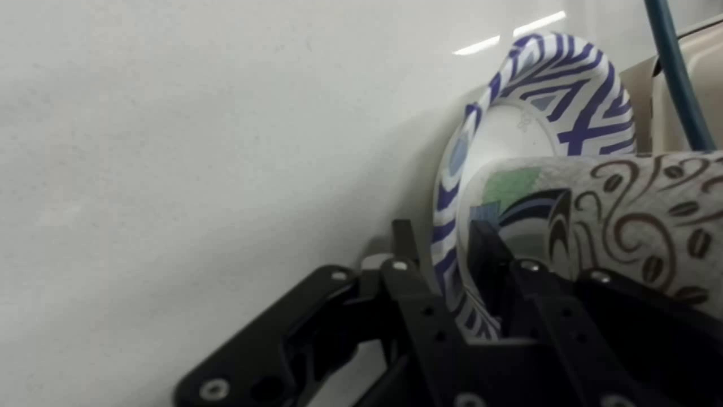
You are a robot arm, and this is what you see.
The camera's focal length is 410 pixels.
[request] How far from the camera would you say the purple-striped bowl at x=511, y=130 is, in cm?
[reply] approx. 21.0 cm
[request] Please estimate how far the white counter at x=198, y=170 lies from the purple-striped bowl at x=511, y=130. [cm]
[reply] approx. 15.0 cm
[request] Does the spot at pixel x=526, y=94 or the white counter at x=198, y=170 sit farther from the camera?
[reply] the spot at pixel x=526, y=94
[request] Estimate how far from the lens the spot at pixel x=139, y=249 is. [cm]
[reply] approx. 13.3 cm
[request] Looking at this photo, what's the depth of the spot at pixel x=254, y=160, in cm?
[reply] approx. 14.9 cm
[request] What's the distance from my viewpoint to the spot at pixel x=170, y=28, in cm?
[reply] approx. 12.8 cm
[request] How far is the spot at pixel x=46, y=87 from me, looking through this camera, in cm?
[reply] approx. 11.5 cm
